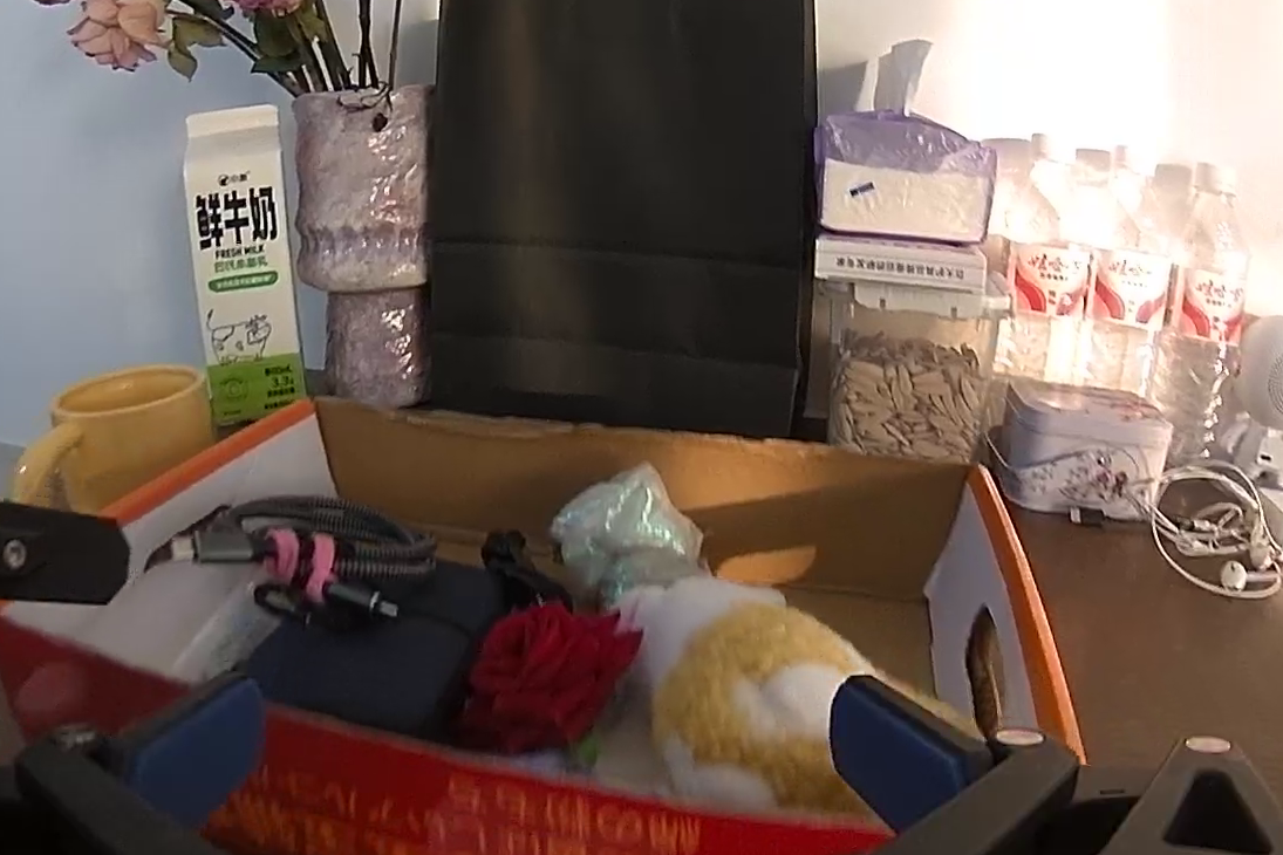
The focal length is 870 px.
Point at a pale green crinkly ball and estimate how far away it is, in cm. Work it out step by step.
Position in the image: (630, 534)
Endpoints: (565, 567), (682, 514)
Span in pixels = √((682 − 565)² + (567 − 514)²) = 128 px
Real span ≈ 5.3 cm
Distance from the camera = focal length × real span ÷ span in pixels = 870 × 5.3 ÷ 128 = 36.0 cm
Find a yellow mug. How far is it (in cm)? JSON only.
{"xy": [127, 429], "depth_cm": 42.3}
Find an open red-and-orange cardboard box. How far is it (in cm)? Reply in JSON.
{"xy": [478, 815], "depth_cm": 19.4}
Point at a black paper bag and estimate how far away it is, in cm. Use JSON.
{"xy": [625, 183], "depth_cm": 53.0}
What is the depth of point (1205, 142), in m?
0.46
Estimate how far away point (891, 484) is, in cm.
36.2
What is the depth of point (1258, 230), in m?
0.46
